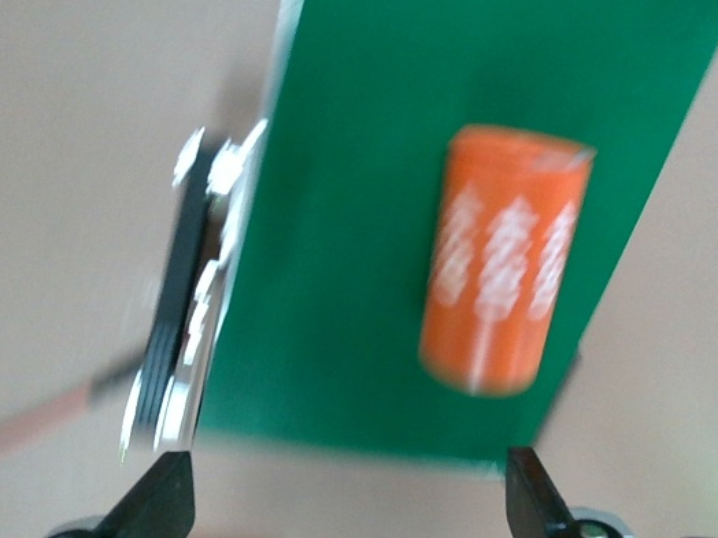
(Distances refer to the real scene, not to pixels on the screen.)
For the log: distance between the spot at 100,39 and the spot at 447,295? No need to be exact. 18 centimeters
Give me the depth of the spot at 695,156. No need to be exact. 27 centimeters
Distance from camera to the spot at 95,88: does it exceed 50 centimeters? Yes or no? No
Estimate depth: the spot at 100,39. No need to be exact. 22 centimeters
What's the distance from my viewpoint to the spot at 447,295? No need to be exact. 19 centimeters
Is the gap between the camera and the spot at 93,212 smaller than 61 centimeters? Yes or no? Yes
